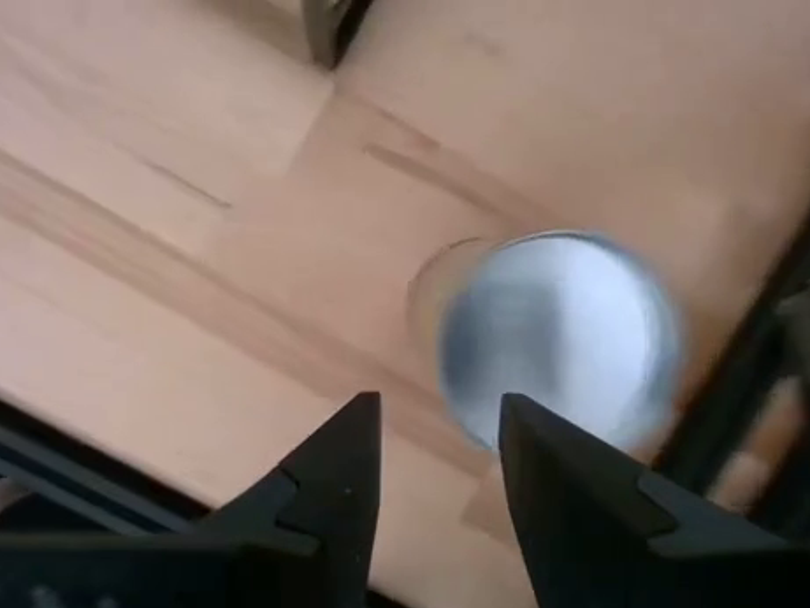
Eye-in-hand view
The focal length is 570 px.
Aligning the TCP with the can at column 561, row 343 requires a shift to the right.
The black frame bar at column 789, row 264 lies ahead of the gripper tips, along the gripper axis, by 14.0 cm.
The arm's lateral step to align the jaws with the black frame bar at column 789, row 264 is 15.8 cm right.
